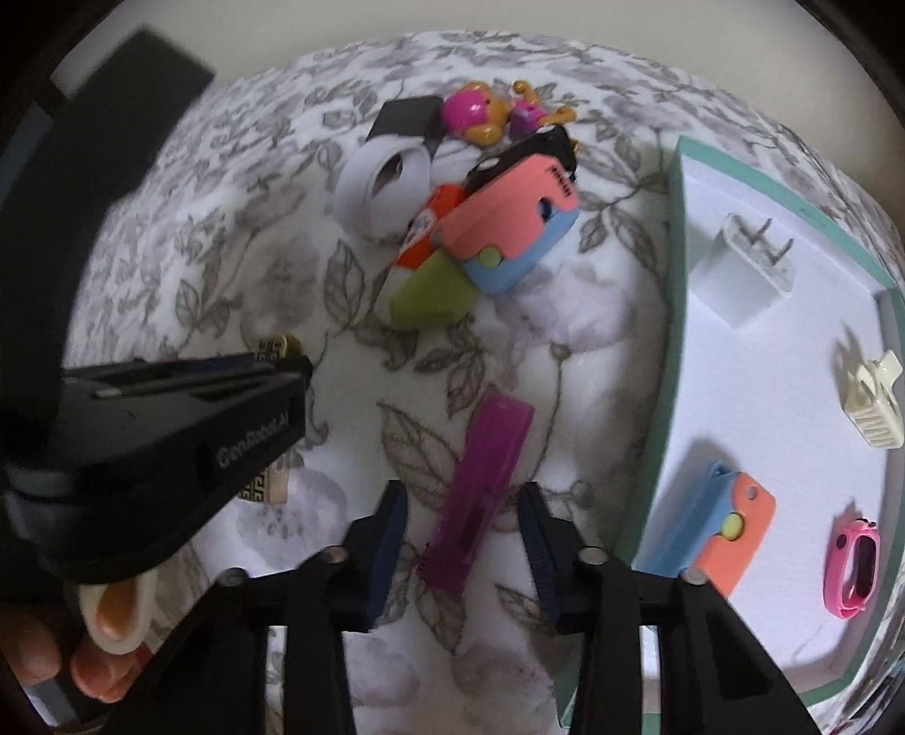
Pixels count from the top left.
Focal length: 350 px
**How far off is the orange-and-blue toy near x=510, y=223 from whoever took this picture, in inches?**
Around 5.1 inches.

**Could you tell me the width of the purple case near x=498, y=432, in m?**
Around 0.020 metres.

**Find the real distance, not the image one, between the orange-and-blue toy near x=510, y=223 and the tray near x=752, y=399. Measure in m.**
Around 0.139 metres.

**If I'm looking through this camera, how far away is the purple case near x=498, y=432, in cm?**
Around 13.1 centimetres.

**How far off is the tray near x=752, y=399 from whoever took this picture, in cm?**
Around 12.2 centimetres.

